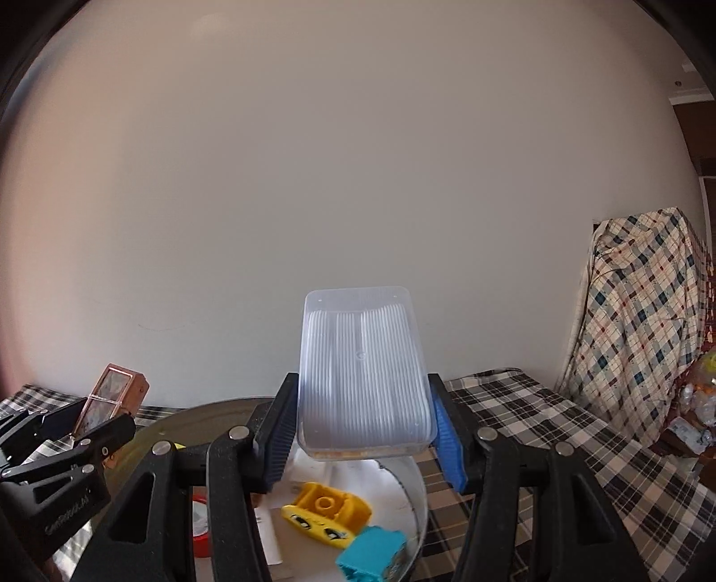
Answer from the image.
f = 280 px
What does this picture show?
A black gripper holds up a clear plastic container above a round bowl of colourful toy pieces on a checked cloth, with a plain pale wall behind.
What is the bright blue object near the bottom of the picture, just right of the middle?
A blue toy block
camera to the tray seen at (179, 416) distance pls
(in meters)
approximately 0.222 m
How far is the point seen at (327, 515) from me, looking through this camera, in meters?
approximately 0.148 m
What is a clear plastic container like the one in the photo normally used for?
It is normally used for storing or carrying food or small items.
Looking at this photo, what's the depth of the spot at pixel (164, 391), in meters?
approximately 0.340 m
